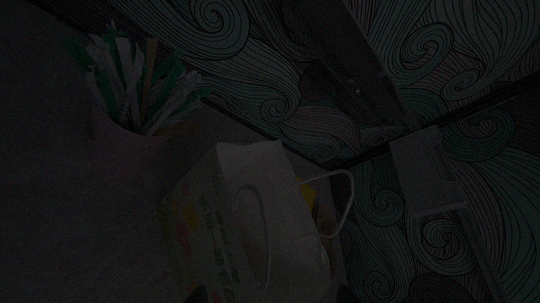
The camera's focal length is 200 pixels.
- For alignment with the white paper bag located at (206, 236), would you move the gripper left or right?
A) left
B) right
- A
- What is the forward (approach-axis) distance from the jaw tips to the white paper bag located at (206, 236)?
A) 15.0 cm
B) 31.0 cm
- A
